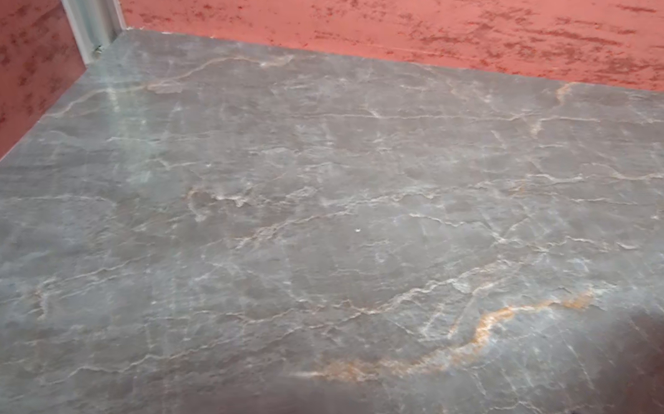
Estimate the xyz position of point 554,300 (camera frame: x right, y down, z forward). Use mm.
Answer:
(128, 50, 231)

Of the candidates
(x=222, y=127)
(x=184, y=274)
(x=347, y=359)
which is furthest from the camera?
(x=222, y=127)

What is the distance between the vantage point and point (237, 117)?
330mm

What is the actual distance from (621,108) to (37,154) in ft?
1.556

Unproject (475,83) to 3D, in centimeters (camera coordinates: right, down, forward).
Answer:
(13.5, -10.8, 38.5)

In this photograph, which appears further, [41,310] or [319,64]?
[319,64]

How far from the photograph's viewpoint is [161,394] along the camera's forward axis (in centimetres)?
19.1

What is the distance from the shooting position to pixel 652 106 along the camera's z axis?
38.1 centimetres

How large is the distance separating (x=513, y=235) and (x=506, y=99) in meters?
0.158

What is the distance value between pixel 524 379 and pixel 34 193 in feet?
0.965

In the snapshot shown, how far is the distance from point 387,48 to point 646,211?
0.871ft

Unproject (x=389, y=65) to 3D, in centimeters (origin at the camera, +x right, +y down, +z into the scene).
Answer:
(5.6, -12.6, 39.8)

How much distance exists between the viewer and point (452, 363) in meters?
0.204

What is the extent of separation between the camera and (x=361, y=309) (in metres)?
0.223

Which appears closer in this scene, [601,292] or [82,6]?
[601,292]

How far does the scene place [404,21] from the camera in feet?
1.317

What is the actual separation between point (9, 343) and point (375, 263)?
18.0cm

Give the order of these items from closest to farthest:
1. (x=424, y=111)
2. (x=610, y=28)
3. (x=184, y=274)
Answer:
(x=184, y=274) < (x=424, y=111) < (x=610, y=28)

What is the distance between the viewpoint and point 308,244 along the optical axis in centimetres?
25.1

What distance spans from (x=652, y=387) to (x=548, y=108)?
0.784ft

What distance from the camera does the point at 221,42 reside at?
0.406 m

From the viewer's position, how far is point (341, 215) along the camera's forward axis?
268 millimetres

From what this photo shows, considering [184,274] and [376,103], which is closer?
[184,274]
